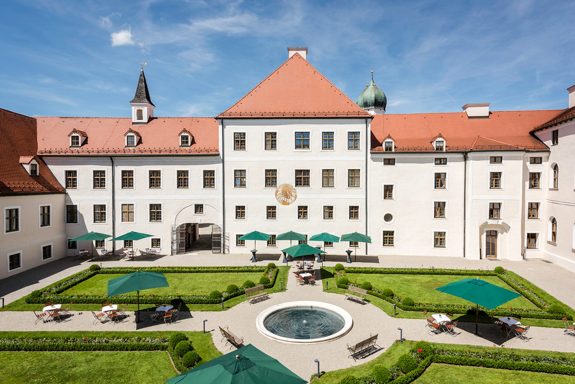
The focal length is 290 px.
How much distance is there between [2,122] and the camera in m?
29.5

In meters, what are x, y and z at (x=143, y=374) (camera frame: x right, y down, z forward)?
(-6.18, 7.80, 12.41)

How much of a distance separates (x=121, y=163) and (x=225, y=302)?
21.6m

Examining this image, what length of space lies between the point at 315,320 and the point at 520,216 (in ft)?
84.5

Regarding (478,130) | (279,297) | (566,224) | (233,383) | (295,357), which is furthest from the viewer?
(478,130)

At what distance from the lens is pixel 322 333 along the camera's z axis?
1566cm

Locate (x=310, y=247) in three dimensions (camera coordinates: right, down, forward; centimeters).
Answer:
(186, 461, 2391)

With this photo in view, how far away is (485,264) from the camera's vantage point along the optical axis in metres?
28.3

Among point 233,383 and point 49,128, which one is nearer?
point 233,383

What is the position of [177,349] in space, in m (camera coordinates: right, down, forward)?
(-4.93, 7.05, 13.01)

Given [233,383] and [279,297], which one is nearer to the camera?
[233,383]

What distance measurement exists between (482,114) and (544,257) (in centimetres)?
1684

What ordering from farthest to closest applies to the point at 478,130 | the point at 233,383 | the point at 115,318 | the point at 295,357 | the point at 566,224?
the point at 478,130
the point at 566,224
the point at 115,318
the point at 295,357
the point at 233,383

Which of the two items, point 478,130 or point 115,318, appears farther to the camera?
point 478,130

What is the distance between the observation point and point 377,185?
3131 cm

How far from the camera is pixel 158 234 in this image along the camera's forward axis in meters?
32.1

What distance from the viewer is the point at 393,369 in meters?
12.2

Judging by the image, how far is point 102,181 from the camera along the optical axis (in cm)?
3216

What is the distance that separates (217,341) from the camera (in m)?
14.8

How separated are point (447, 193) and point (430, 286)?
1271 cm

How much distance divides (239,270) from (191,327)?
968 centimetres

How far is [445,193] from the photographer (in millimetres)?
30938

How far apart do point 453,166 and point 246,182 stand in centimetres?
2231
